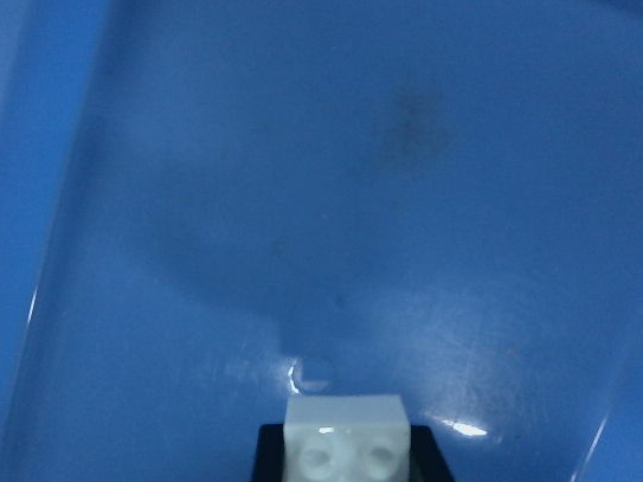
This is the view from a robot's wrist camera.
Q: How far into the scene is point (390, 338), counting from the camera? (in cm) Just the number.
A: 20.2
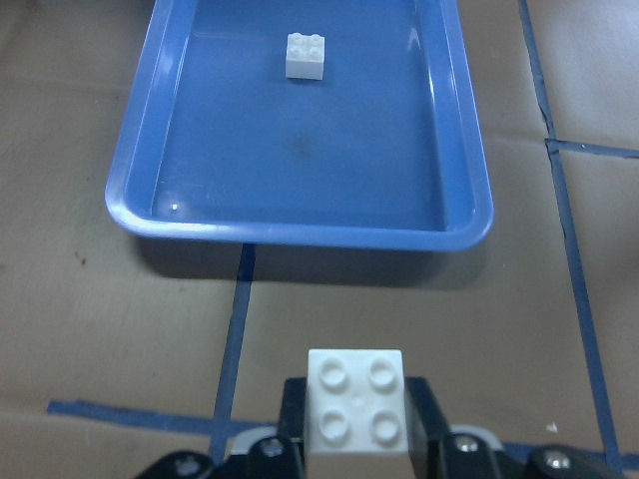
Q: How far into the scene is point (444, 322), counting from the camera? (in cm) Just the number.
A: 31.3
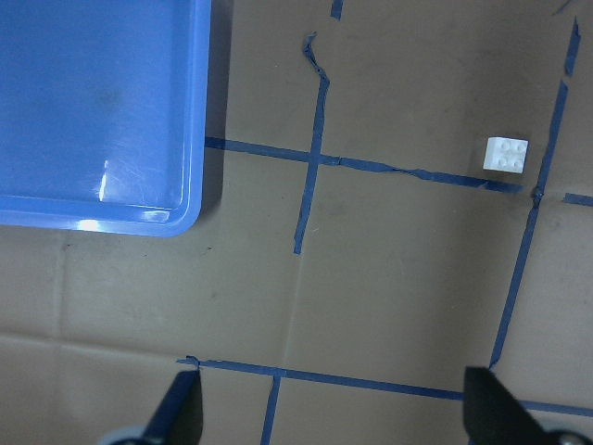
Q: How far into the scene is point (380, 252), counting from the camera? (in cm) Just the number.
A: 45.6
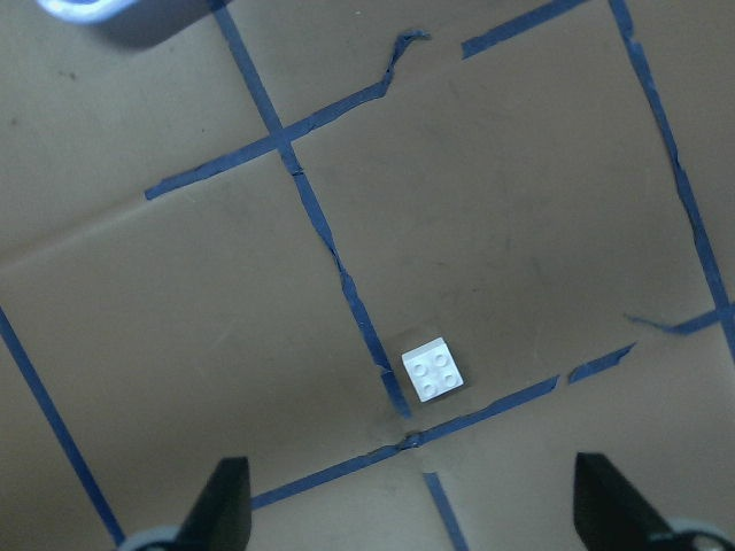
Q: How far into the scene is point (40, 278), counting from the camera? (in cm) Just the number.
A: 37.6
